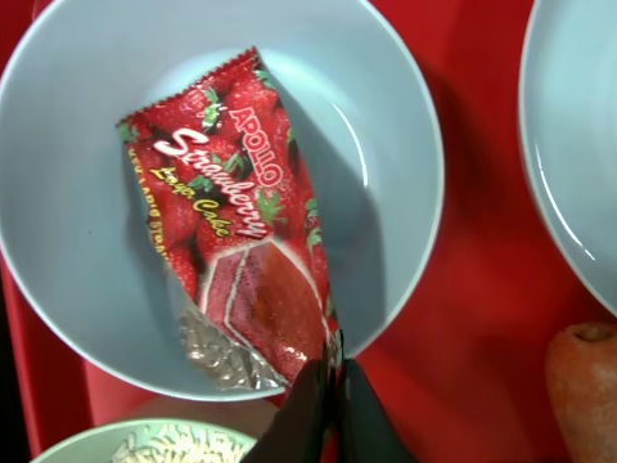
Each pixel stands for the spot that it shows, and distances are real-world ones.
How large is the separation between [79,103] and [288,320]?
0.303ft

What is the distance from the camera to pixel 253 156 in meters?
0.135

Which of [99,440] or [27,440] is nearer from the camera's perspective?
[99,440]

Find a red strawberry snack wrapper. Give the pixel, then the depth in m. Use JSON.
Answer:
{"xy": [233, 220], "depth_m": 0.130}

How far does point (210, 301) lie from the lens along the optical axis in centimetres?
12.0

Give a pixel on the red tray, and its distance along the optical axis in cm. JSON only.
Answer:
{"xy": [477, 257], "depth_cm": 15.4}

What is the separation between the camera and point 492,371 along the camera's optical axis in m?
0.157

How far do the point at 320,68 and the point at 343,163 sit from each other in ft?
0.110

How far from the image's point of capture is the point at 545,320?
0.154 metres

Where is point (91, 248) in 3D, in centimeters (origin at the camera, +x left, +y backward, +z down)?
(6.8, -13.6, 0.5)

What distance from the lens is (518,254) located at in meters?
0.153

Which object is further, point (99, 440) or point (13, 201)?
point (99, 440)

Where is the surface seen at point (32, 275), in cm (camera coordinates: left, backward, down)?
(7.4, -11.7, 1.2)

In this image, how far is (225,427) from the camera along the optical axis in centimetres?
11.6

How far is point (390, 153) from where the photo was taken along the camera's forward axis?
13.3 centimetres

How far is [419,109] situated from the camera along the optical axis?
10.8cm

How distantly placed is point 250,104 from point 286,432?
0.352 ft

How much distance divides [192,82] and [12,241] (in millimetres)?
74

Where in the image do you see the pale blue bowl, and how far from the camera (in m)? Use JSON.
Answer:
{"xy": [53, 193], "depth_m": 0.129}

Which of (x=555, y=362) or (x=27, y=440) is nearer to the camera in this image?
(x=555, y=362)
